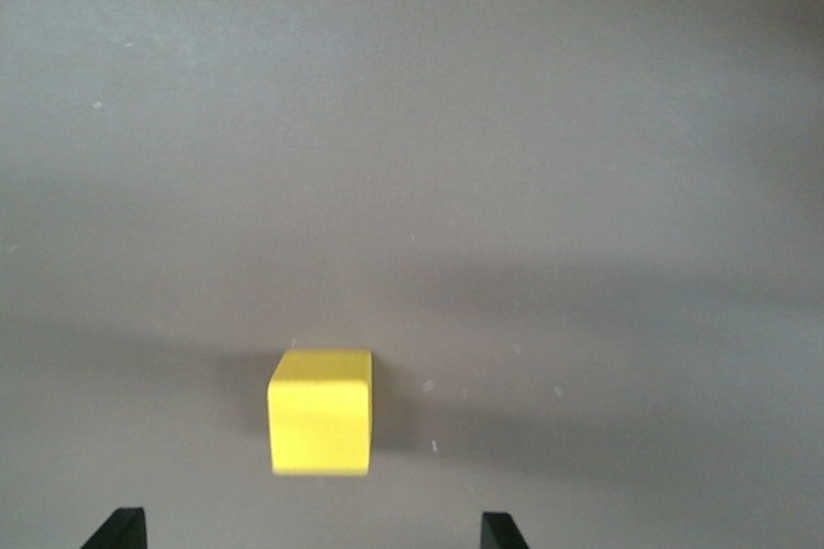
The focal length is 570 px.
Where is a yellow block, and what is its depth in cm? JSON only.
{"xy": [318, 389], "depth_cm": 27.1}
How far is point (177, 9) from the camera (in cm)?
27.5
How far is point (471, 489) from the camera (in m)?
0.341
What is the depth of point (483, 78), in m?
0.276
